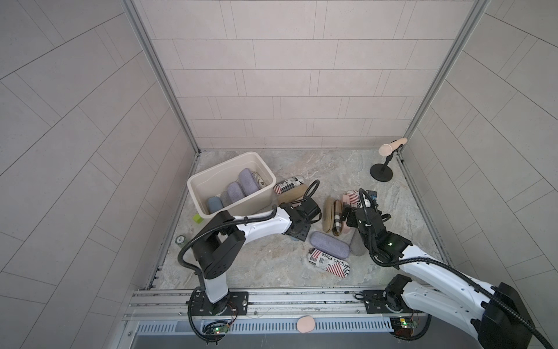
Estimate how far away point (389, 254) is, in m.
0.574
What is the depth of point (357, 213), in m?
0.635
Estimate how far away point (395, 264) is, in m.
0.577
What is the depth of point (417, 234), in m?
0.907
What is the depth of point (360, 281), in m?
0.792
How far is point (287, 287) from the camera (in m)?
0.783
